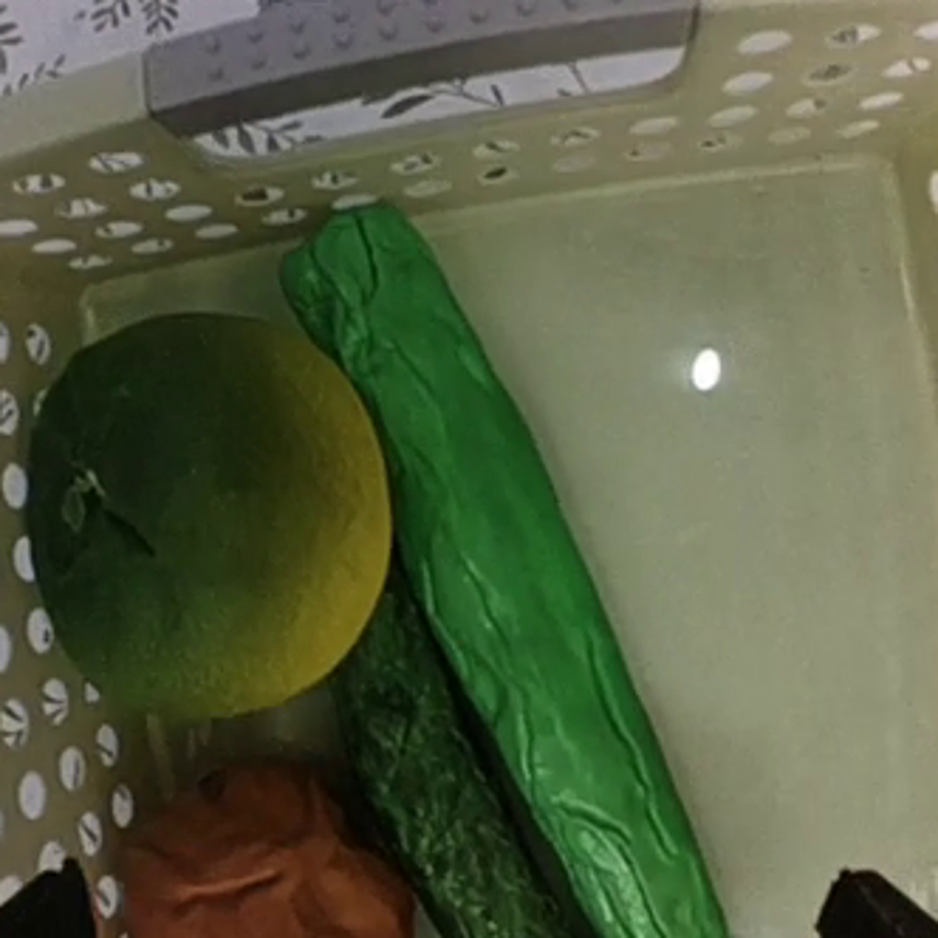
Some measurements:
<question>Quick one: tapping the green-yellow lemon to move it nearer the long green cucumber. right or left side, as seen in the image?</question>
<answer>Left.</answer>
<question>Which way, right or left, should the robot turn its wrist to bring the green-yellow lemon to the middle of the picture?</question>
<answer>Left.</answer>
